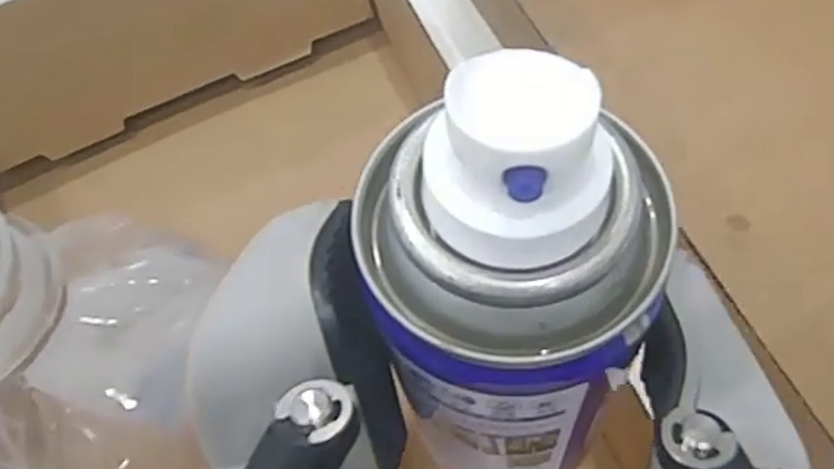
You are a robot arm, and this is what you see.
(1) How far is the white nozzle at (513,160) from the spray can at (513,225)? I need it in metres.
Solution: 0.009 metres
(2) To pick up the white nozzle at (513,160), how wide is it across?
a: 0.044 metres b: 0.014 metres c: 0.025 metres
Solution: c
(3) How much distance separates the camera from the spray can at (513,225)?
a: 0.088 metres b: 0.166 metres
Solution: a
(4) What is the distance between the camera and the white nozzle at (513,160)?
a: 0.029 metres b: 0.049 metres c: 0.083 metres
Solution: c
